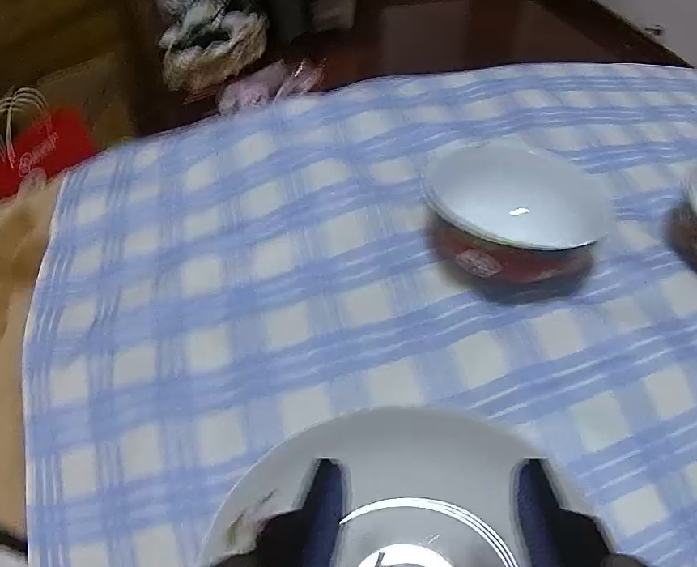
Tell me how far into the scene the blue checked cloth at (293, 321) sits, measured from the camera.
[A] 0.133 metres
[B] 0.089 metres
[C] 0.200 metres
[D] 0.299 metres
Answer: D
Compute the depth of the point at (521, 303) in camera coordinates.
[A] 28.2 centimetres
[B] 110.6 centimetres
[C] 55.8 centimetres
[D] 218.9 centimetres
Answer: A
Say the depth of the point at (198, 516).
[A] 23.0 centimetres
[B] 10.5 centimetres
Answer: A
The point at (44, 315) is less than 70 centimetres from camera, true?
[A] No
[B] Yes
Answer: B
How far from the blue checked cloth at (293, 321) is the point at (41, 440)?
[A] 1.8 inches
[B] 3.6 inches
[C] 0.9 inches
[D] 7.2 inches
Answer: D
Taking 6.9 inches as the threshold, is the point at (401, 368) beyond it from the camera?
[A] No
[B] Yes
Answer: B
